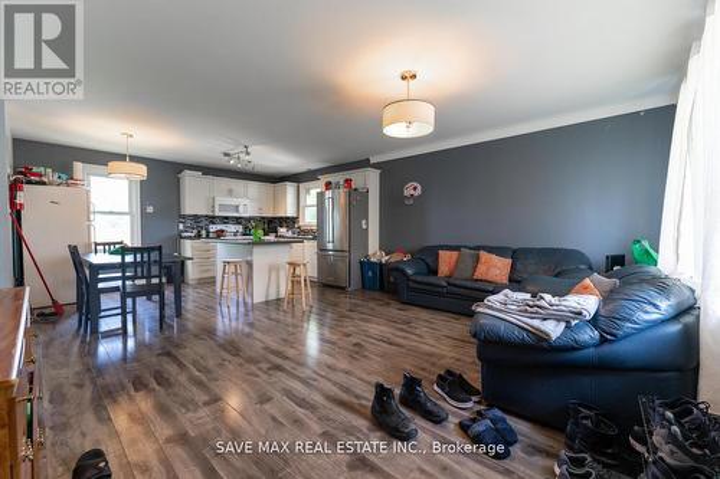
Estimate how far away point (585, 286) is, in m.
2.303
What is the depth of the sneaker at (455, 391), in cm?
207.8
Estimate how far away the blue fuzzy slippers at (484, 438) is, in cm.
163.7
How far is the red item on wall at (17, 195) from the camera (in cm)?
381.5
